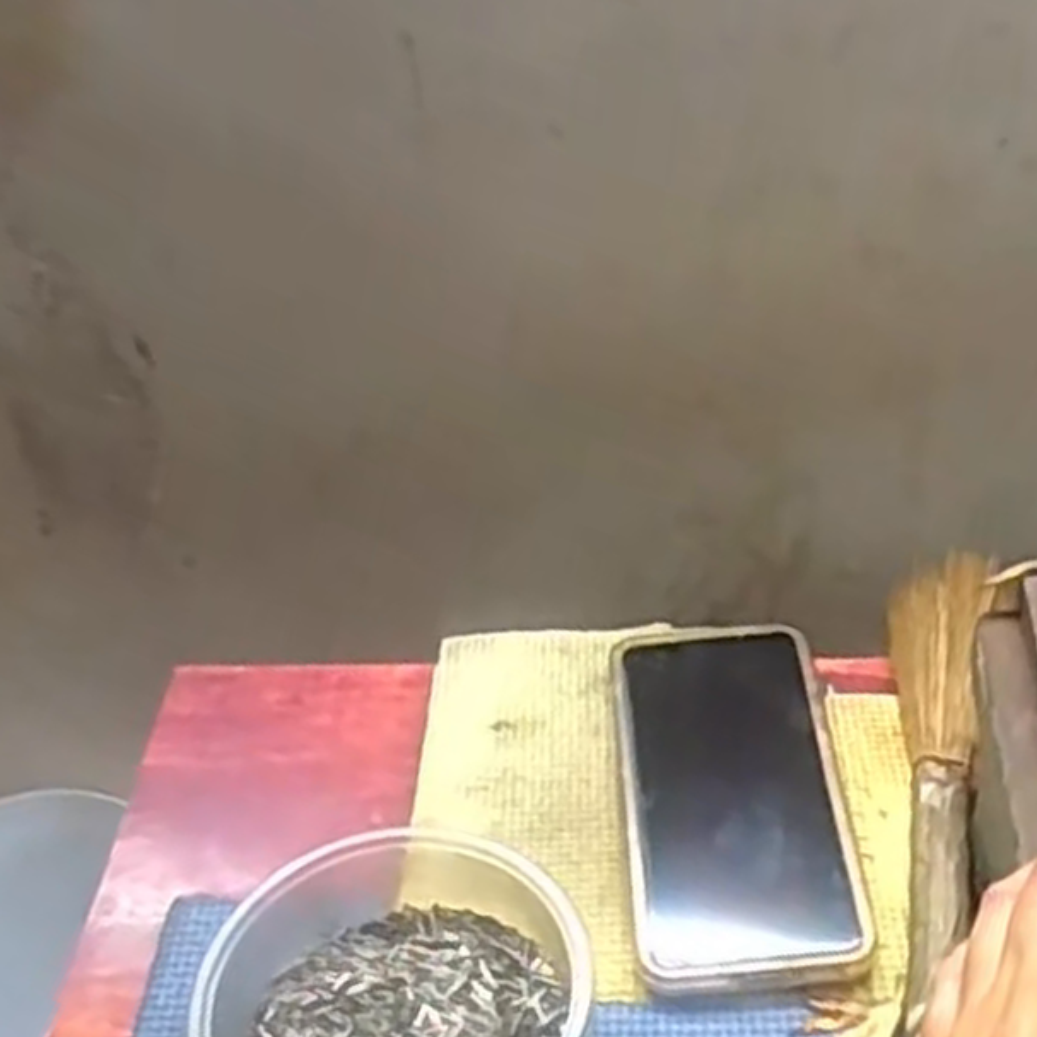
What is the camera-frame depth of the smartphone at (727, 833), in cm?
47.8
